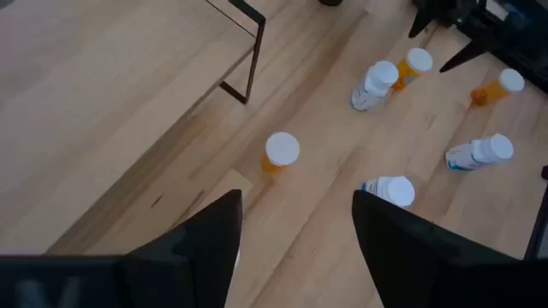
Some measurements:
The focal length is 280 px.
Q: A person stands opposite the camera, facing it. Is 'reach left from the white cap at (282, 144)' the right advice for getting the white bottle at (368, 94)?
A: yes
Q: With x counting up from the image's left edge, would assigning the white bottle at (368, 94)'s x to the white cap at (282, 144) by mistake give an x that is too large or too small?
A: too large
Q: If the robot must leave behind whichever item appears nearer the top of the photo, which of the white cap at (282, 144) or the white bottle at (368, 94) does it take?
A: the white cap
